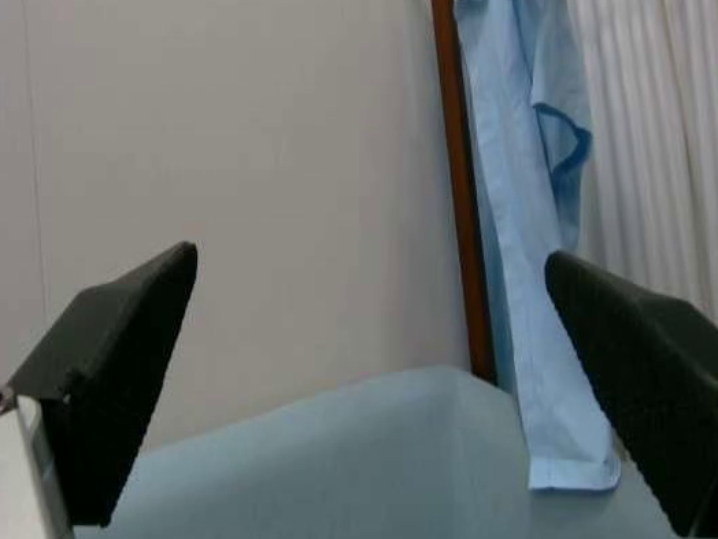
camera to the point at (367, 409) distance pls
a) 104.2 cm
b) 47.2 cm
c) 154.9 cm
d) 70.2 cm
d
camera to the point at (215, 255) distance pls
a) 64.6 cm
b) 38.5 cm
a
Is the point at (211, 181) less than 200 cm from the camera?
a) Yes
b) No
a
what depth is the point at (192, 329) at
a) 37.3 cm
b) 62.2 cm
b
Where along the depth axis is the point at (392, 216), counting from the camera?
a) 134.1 cm
b) 204.9 cm
c) 87.7 cm
c
Does the point at (358, 309) lie beyond 50 cm of the camera?
a) No
b) Yes
b
Q: distance between the point at (215, 255) and the point at (192, 329)?
a) 3.6 cm
b) 8.7 cm
c) 13.7 cm
d) 5.6 cm
b
